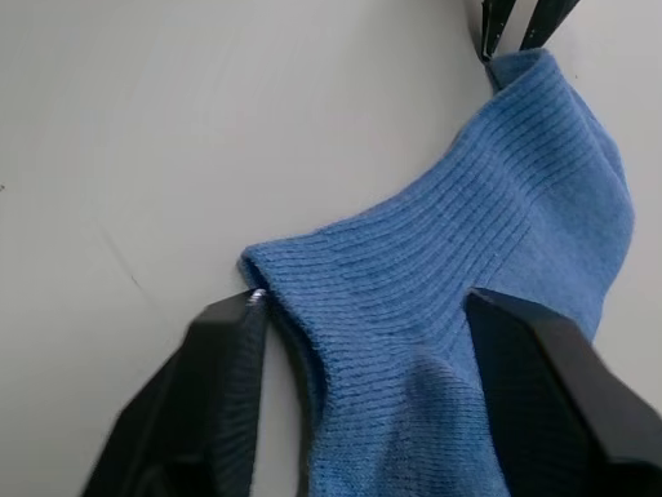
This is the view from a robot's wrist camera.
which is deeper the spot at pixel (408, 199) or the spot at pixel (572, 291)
The spot at pixel (572, 291)
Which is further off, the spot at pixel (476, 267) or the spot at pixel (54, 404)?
The spot at pixel (476, 267)
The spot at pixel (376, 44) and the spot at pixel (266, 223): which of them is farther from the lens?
The spot at pixel (376, 44)
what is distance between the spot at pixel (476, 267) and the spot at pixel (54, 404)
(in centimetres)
10.1 cm
